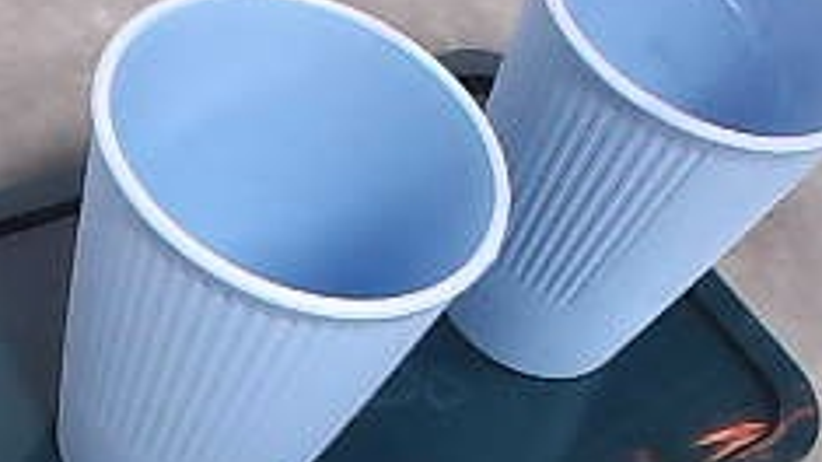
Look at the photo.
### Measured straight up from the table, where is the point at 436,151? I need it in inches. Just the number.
3.9

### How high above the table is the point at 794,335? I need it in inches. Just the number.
0.0

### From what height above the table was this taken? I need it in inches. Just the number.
12.6

